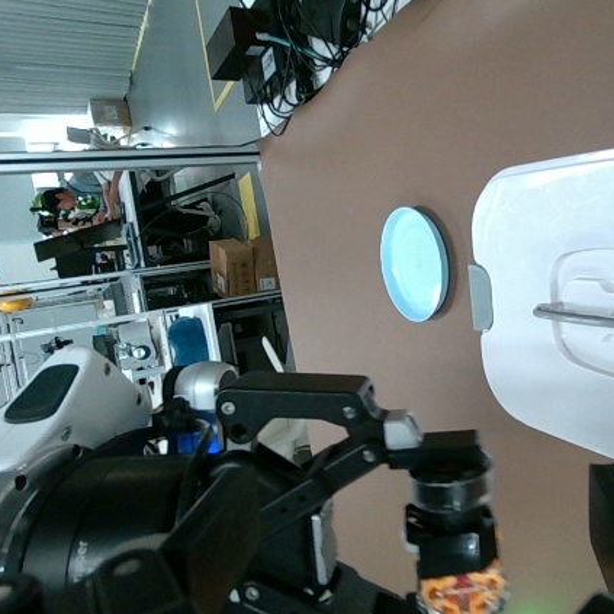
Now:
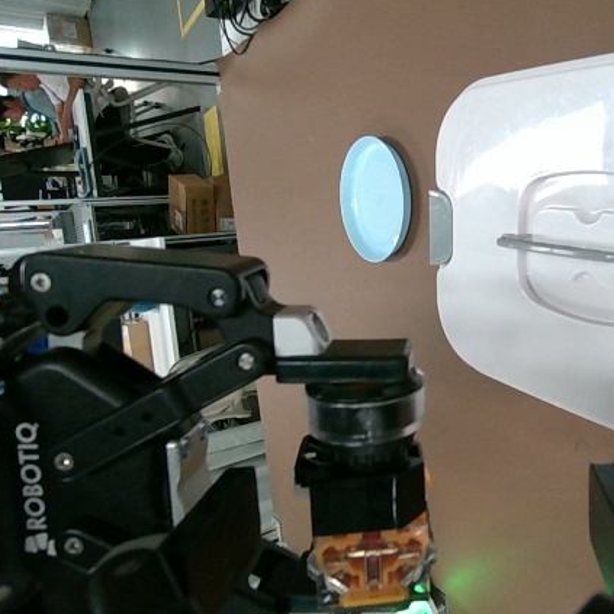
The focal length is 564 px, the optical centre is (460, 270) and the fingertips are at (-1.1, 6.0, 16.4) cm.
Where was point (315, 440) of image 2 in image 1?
[416, 508]
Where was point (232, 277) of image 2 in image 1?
[356, 397]
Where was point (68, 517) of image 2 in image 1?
[246, 573]
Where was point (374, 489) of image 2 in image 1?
[462, 544]
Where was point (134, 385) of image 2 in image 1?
[286, 475]
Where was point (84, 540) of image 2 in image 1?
[259, 589]
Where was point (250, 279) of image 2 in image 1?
[366, 396]
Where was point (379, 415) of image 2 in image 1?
[463, 491]
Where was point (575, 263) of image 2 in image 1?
[603, 328]
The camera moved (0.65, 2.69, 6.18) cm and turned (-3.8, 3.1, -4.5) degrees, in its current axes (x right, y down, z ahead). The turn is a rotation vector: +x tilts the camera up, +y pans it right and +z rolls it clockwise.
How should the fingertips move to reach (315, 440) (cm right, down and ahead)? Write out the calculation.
In image 1: (416, 508)
Lens distortion: small
Without the rotation = (416, 508) rotated by (3.8, -3.1, 4.5) degrees = (370, 461)
Parallax in x = 370 − 315 = 55 px
Pixels from centre = 370 − 460 = -90 px
Depth = (focal length × move right − pixels from centre × move ahead) ÷ parallax = (564 × 0.65 − (-90) × 6.18) ÷ 55 = (366.6 − (-556.2)) ÷ 55 = 922.8 ÷ 55 = 16.8 cm
Right of the camera = (x − centre x) × depth ÷ focal length = (315 − 460) × 16.8 ÷ 564 = -4.3 cm
Down from the camera = (y − centre y) × depth ÷ focal length = (440 − 270) × 16.8 ÷ 564 = 5.1 cm
Offset = (right, down, depth) − fingertips = (-4.3, 5.1, 16.8) − (-1.1, 6.0, 16.4) = (-3.2, -0.9, 0.4) cm
If I closed now, would that point be between the fingertips? maybe
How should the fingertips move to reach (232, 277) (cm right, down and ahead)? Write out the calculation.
In image 1: (356, 397)
Lens distortion: small
Without the rotation = (356, 397) rotated by (3.8, -3.1, 4.5) degrees = (317, 350)
Parallax in x = 317 − 232 = 85 px
Pixels from centre = 317 − 460 = -143 px
Depth = (focal length × move right − pixels from centre × move ahead) ÷ parallax = (564 × 0.65 − (-143) × 6.18) ÷ 85 = (366.6 − (-883.74)) ÷ 85 = 1250.34 ÷ 85 = 14.7 cm
Right of the camera = (x − centre x) × depth ÷ focal length = (232 − 460) × 14.7 ÷ 564 = -5.9 cm
Down from the camera = (y − centre y) × depth ÷ focal length = (277 − 270) × 14.7 ÷ 564 = 0.2 cm
Offset = (right, down, depth) − fingertips = (-5.9, 0.2, 14.7) − (-1.1, 6.0, 16.4) = (-4.8, -5.8, -1.7) cm
If I closed now, would that point be between the fingertips? no
